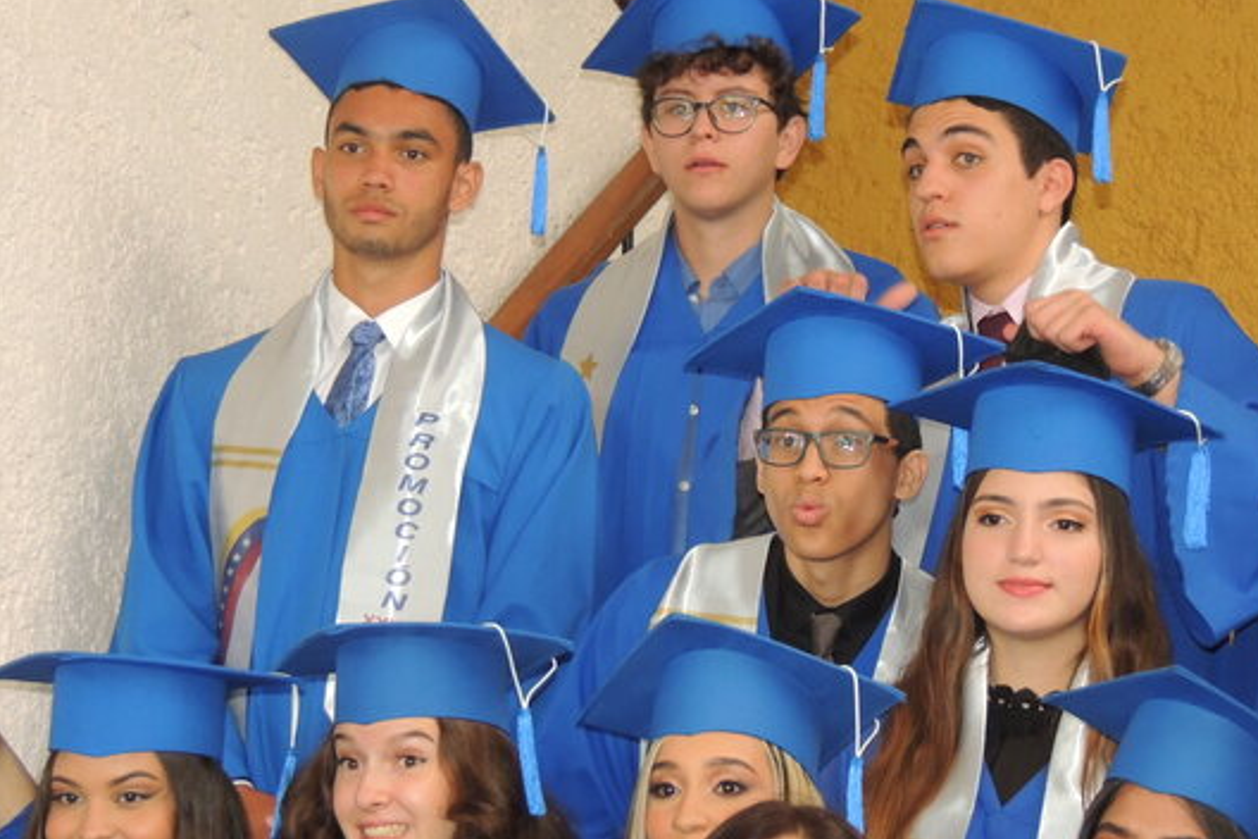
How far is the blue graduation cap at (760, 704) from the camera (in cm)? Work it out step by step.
Edge pixels: (612, 671), (876, 732)
Real span ≈ 25.0 cm
Apparent span = sqrt((876 - 612)^2 + (732 - 671)^2) = 271 px
Focal length ≈ 5270 px
Depth = focal length * real span / apparent span = 5270 * 25.0 / 271 = 486.2 cm
